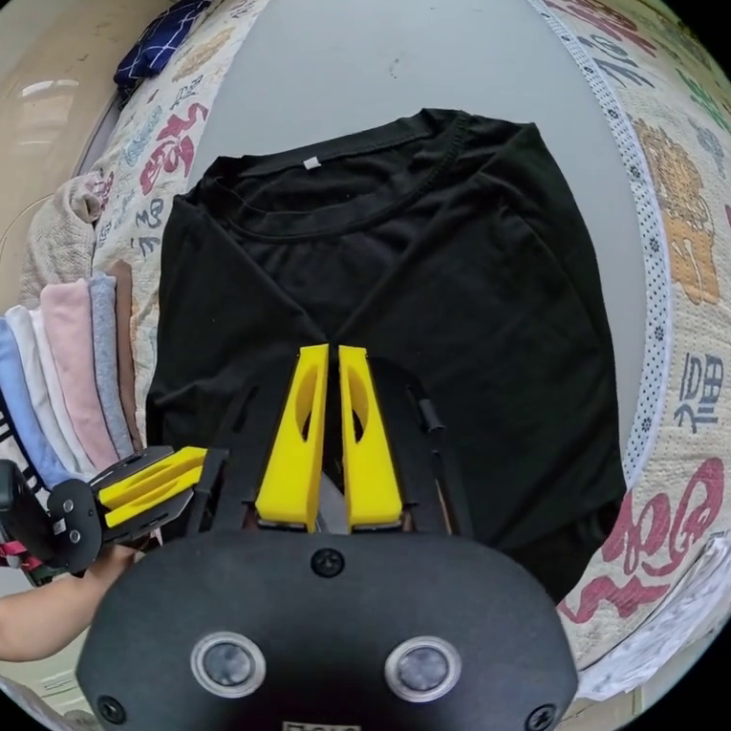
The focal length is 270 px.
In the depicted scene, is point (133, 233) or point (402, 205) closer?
point (402, 205)

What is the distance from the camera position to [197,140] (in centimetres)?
34.0

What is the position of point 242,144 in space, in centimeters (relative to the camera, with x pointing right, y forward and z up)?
(-17.2, 28.7, 32.7)

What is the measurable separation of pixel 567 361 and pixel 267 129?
45.0 cm

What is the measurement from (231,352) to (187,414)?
0.458 ft

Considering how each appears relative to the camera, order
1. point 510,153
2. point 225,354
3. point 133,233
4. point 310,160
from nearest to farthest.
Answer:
point 510,153
point 310,160
point 225,354
point 133,233

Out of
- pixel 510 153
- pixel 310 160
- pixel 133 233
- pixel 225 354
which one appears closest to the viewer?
pixel 510 153

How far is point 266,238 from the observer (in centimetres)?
27.4

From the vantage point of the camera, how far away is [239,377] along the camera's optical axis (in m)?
0.293

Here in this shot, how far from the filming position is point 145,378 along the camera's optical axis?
1.419 ft

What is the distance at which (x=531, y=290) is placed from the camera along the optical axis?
0.642 ft

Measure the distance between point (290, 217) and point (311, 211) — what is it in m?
0.027

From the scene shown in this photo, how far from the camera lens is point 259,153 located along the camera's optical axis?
0.907ft

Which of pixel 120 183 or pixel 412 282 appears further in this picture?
pixel 120 183

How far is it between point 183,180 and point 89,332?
0.372 m

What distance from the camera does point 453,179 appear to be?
204 mm

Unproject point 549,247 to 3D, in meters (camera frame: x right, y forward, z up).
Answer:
(0.155, 0.182, 0.094)

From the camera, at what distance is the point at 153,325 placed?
0.416 metres

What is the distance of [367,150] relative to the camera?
22.9cm

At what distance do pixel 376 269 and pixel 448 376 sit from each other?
0.376ft

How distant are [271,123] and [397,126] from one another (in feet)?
0.637

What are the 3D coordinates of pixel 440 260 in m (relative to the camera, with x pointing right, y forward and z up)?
(0.067, 0.219, 0.090)
